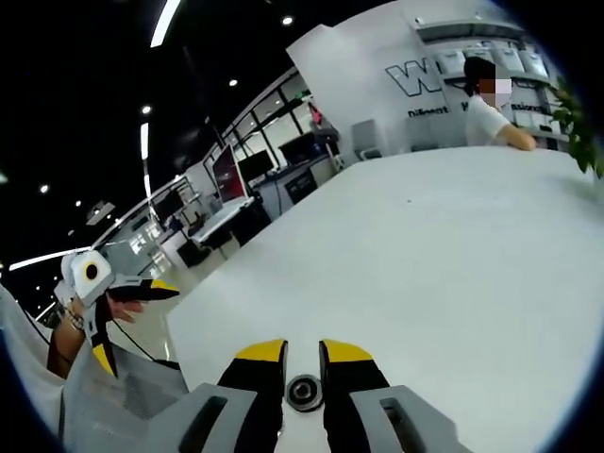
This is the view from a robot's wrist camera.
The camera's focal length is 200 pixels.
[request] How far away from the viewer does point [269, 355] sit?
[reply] Around 8.3 cm.
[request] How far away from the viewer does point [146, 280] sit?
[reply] Around 23.3 cm.
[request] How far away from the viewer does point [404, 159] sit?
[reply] Around 75.9 cm.
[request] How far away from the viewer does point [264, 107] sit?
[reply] Around 330.8 cm.
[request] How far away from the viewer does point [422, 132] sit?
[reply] Around 166.1 cm.
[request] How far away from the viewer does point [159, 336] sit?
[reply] Around 180.2 cm.
